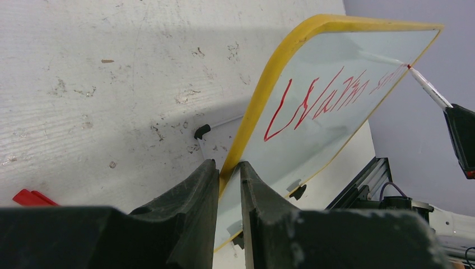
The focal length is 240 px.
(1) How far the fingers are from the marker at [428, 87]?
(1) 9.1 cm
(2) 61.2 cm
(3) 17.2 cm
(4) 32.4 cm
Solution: 4
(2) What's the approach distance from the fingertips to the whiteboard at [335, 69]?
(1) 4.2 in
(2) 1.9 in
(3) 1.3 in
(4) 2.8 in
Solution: 2
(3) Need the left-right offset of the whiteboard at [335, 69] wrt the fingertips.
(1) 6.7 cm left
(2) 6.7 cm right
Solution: 2
